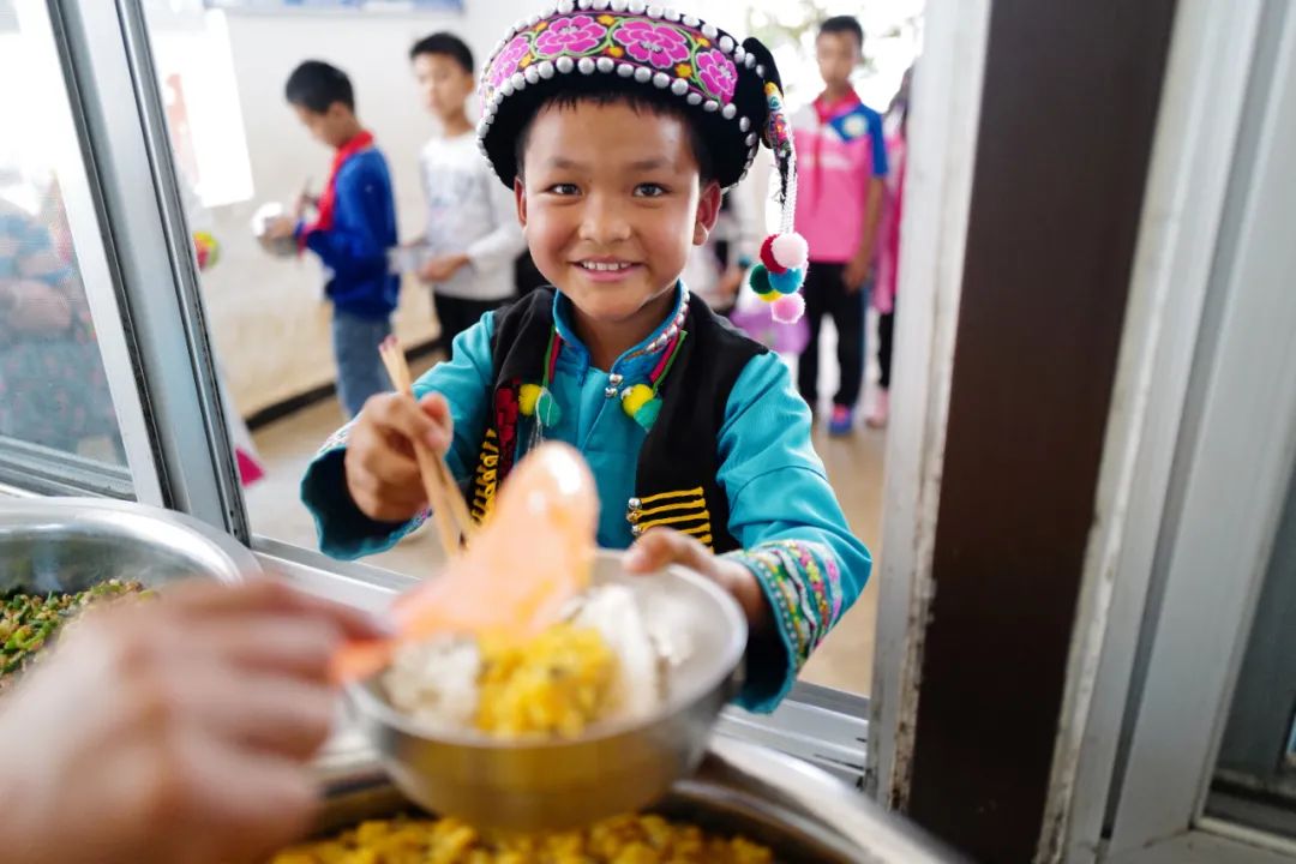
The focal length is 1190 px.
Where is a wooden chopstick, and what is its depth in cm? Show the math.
Position in the image: (431, 462)
Edge pixels: (387, 339), (459, 545)
Apparent size = sqrt((459 - 387)**2 + (545 - 339)**2) = 218 px
Actual size ~ 12.7 cm
Depth = focal length * actual size / apparent size = 1190 * 12.7 / 218 = 69.3 cm
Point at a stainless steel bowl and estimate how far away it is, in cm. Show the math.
Position in the image: (594, 755)
Edge pixels: (411, 798), (745, 647)
Apparent size = sqrt((745 - 411)**2 + (798 - 647)**2) = 367 px
Actual size ~ 16.1 cm
Depth = focal length * actual size / apparent size = 1190 * 16.1 / 367 = 52.2 cm
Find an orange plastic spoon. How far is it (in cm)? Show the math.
Position in the image: (504, 565)
Edge pixels: (341, 682), (595, 487)
Apparent size = sqrt((595 - 341)**2 + (682 - 487)**2) = 320 px
Actual size ~ 14.2 cm
Depth = focal length * actual size / apparent size = 1190 * 14.2 / 320 = 52.8 cm
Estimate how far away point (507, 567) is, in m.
0.525
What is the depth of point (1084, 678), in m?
0.773
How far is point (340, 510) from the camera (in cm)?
85.5
